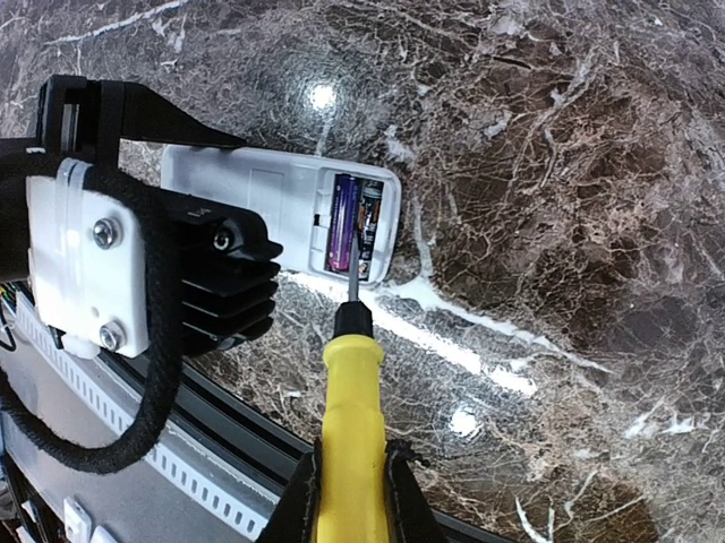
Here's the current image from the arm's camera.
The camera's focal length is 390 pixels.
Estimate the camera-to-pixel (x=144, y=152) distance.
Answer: Approximately 22.3cm.
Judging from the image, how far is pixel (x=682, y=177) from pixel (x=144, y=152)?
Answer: Approximately 30.3cm.
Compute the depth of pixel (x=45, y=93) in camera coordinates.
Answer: Approximately 9.3cm.
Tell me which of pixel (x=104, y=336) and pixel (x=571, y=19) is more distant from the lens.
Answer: Pixel (x=571, y=19).
